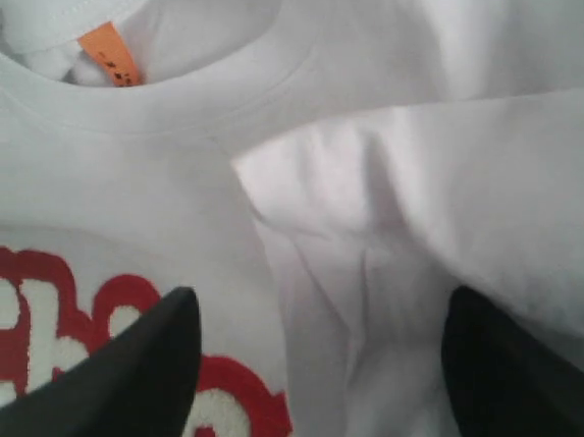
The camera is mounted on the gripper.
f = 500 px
Determine the lateral and vertical displacement of the end effector required to align it with the small orange neck tag located at [110, 55] in the tool frame.
left: 7.8 cm and up: 5.3 cm
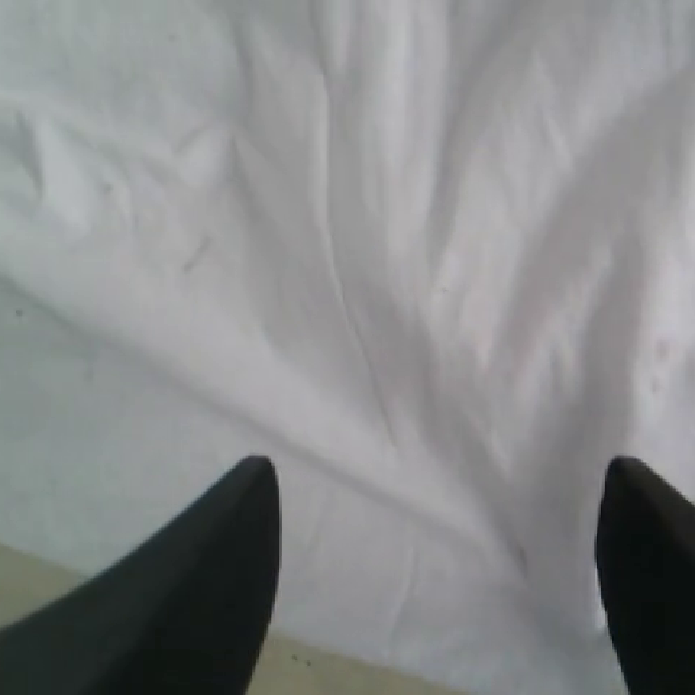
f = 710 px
Determine the lateral and vertical displacement of the end effector required to align it with the fabric located at [459, 261] in the tool frame.
right: 0.7 cm and up: 1.1 cm
